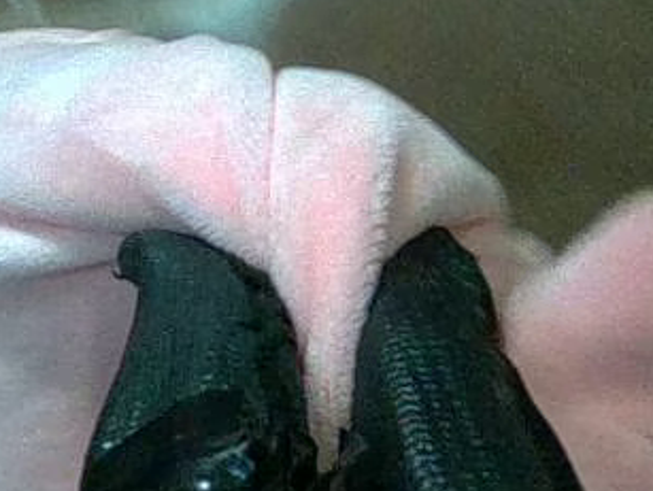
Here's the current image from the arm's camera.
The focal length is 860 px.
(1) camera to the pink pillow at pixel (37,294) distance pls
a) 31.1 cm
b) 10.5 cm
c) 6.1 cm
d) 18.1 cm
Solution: b
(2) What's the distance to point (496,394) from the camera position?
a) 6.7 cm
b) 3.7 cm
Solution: a
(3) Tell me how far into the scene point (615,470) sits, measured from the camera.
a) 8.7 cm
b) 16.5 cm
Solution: a
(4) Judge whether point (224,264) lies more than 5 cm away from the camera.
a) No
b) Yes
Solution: b
